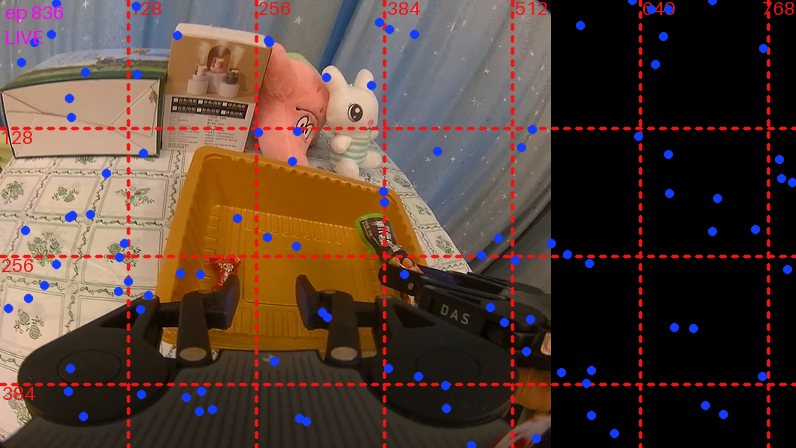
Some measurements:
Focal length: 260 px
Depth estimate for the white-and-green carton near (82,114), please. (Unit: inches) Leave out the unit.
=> 10.1
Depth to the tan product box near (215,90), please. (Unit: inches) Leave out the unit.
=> 12.2
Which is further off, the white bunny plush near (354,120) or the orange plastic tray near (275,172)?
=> white bunny plush
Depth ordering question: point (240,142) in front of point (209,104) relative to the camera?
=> No
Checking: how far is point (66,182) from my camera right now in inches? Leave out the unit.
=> 10.3
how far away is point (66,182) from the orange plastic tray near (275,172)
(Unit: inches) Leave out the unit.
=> 11.0
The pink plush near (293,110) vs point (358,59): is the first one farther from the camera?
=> No
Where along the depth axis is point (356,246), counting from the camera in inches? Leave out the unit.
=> 12.9
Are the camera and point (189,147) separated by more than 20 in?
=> No
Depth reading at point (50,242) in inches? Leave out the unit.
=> 8.0
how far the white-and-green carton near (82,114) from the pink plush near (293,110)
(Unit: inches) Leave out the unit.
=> 12.2
